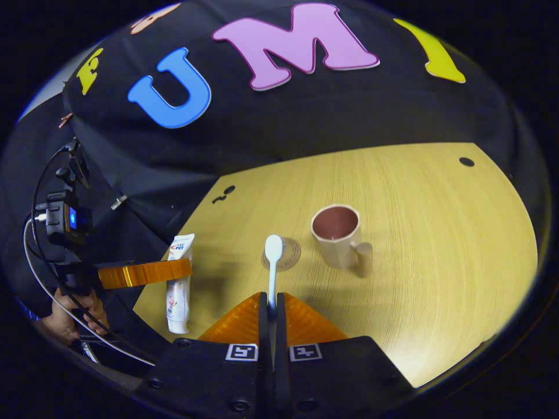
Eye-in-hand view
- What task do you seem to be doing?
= Handling a toothbrush, perhaps putting toothpaste on it
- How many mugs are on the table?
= There is one mug on the table.
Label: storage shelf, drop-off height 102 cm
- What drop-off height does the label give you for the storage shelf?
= The label gives a drop-off height of 102 cm.
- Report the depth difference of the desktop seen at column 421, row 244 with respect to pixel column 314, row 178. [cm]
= -30
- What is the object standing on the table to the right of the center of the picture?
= A light-colored mug
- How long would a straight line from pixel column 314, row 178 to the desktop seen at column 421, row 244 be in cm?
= 38
